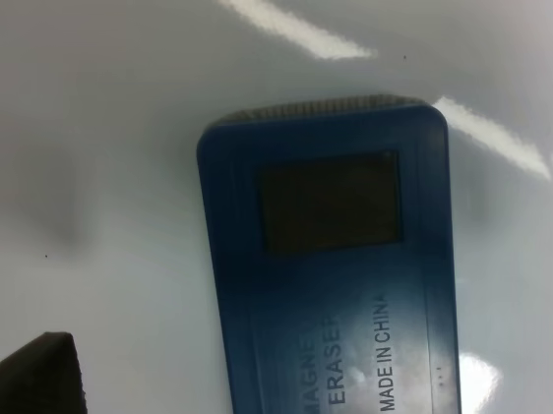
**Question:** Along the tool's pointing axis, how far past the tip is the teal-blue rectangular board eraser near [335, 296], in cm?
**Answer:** 1.5 centimeters.

